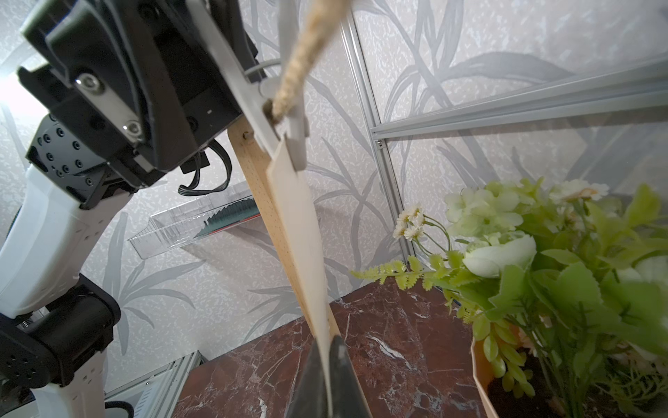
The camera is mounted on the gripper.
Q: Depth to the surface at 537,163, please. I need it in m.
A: 0.298 metres.
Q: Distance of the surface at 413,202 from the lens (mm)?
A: 646 millimetres.
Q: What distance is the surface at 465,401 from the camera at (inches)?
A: 14.6 inches.
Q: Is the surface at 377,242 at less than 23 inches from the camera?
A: No.
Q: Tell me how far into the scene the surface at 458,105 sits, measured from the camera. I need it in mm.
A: 359 millimetres.
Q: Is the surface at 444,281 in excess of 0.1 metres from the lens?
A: Yes.
